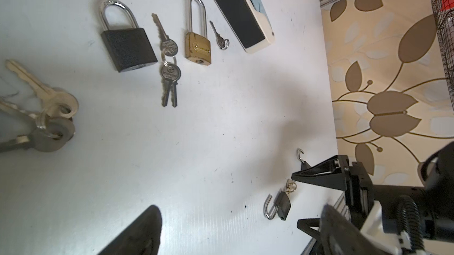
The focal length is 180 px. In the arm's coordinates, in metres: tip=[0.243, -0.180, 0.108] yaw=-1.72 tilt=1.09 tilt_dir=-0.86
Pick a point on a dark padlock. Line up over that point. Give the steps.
Dark padlock: at (128, 45)
Where the gripper would land: (151, 198)
Offset right in the picture ≈ -0.039 m
Offset up in the picture ≈ 0.110 m
Picture right, in the arm's axes = (cos(yaw), sin(yaw)) = (cos(-1.72), sin(-1.72)) = (-0.149, -0.989)
Picture up, in the arm's axes = (-sin(yaw), cos(yaw)) = (0.989, -0.149)
Move = offset right · picture right + offset up · picture up = -0.039 · (-0.149, -0.989) + 0.110 · (0.989, -0.149) = (0.115, 0.022) m
Goal = tip + move = (0.243, -0.180) + (0.115, 0.022) = (0.358, -0.158) m
Length of the move = √(0.115² + 0.022²) = 0.117 m
Lined up to begin with (within 0.02 m)? 0.117 ≥ 0.02, so no
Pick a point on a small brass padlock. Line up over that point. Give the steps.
Small brass padlock: at (197, 42)
Where the gripper would land: (151, 198)
Offset right in the picture ≈ 0.023 m
Offset up in the picture ≈ 0.146 m
Picture right, in the arm's axes = (cos(yaw), sin(yaw)) = (cos(-1.72), sin(-1.72)) = (-0.149, -0.989)
Picture up, in the arm's axes = (-sin(yaw), cos(yaw)) = (0.989, -0.149)
Move = offset right · picture right + offset up · picture up = 0.023 · (-0.149, -0.989) + 0.146 · (0.989, -0.149) = (0.141, -0.045) m
Goal = tip + move = (0.243, -0.180) + (0.141, -0.045) = (0.384, -0.225) m
Length of the move = √(0.141² + (-0.045)²) = 0.148 m
Lined up to begin with (within 0.02 m)? 0.148 ≥ 0.02, so no
